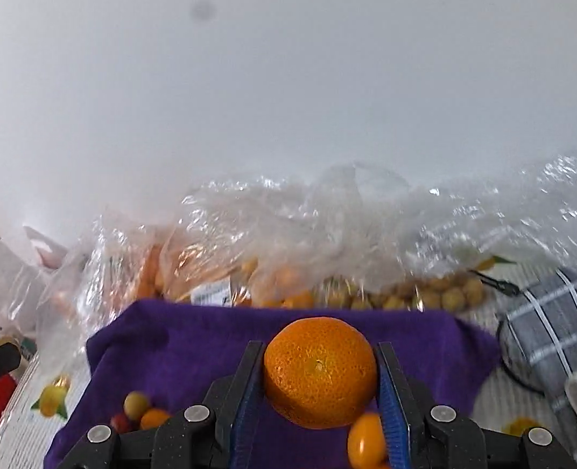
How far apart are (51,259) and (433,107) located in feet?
2.395

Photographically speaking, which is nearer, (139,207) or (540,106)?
(540,106)

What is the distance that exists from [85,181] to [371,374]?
50.9 centimetres

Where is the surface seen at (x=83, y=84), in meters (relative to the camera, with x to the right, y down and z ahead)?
(-0.277, -0.204, 0.348)

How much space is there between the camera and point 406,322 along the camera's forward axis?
0.248 metres

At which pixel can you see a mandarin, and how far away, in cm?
(320, 372), 9.3 cm

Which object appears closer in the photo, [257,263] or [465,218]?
[465,218]

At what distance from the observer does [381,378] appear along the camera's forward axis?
0.304ft

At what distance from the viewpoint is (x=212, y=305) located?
1.036 feet

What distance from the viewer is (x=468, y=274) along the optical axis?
27.7 centimetres

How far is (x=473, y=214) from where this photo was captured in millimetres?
213

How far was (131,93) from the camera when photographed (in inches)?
13.56

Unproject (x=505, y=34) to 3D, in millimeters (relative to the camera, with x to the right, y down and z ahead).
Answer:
(188, -190, 213)

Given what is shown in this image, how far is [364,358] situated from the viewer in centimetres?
9.7

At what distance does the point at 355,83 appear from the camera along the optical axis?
28.5 cm

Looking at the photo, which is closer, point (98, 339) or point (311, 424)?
point (311, 424)

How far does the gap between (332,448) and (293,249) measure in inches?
7.22

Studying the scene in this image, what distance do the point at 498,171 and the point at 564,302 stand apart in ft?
0.493
